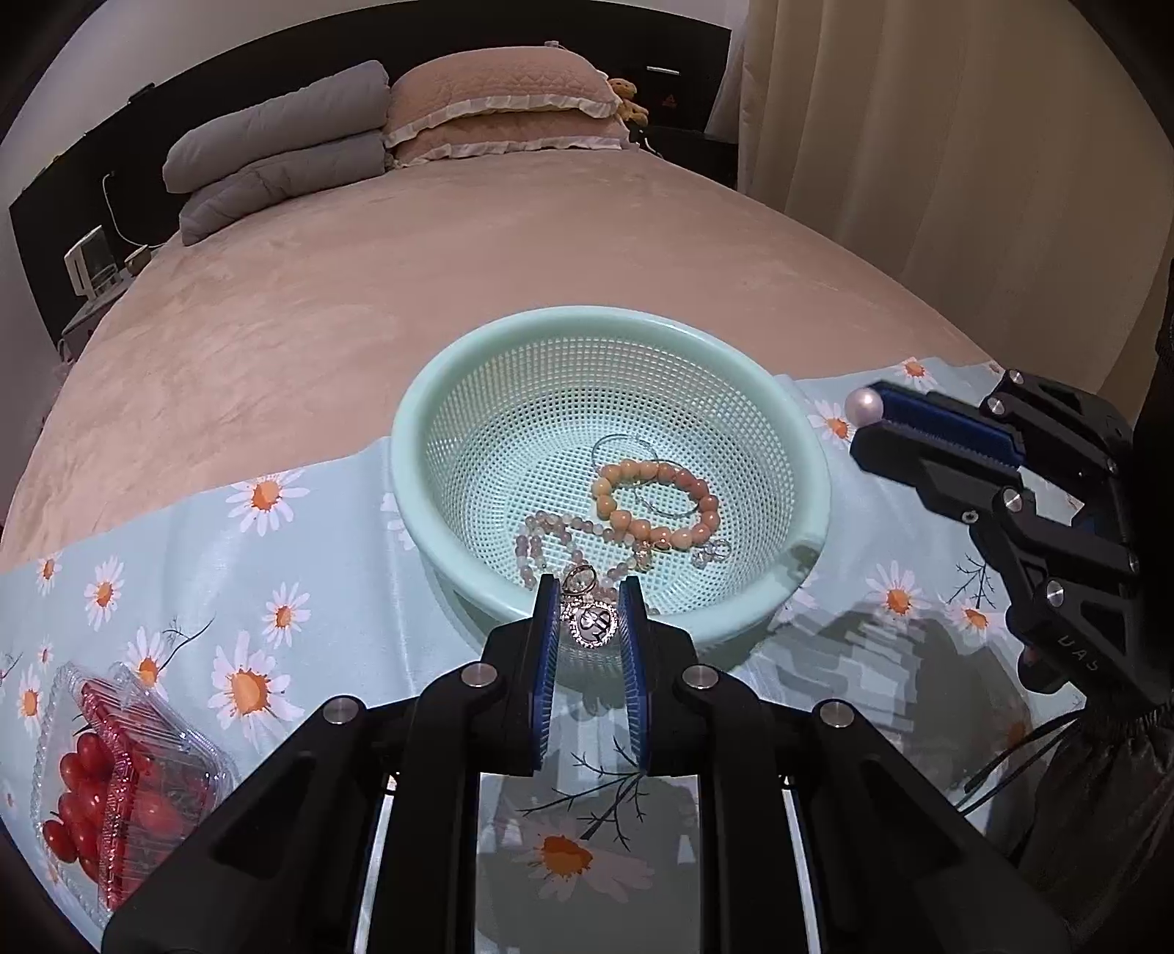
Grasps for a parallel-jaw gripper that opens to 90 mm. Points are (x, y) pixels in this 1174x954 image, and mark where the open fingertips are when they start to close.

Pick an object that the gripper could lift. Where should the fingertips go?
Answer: [[675, 597], [703, 695]]

